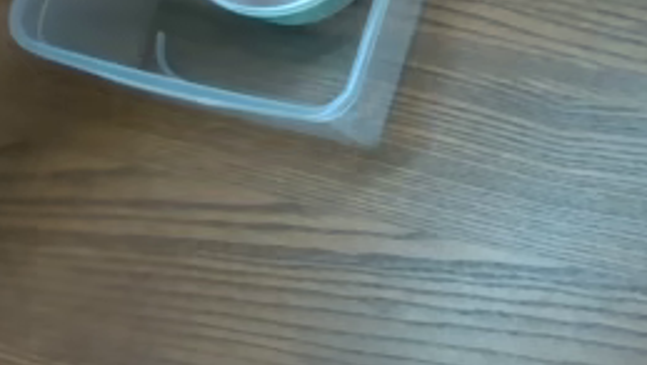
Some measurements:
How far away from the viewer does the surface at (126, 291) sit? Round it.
Maybe 0.48 m.

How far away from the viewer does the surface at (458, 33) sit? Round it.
Maybe 0.45 m.

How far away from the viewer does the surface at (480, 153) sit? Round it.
Maybe 0.44 m.

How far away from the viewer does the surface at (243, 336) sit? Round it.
Maybe 0.46 m.

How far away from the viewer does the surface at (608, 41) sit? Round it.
Maybe 0.43 m.

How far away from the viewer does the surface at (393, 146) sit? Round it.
Maybe 0.45 m.

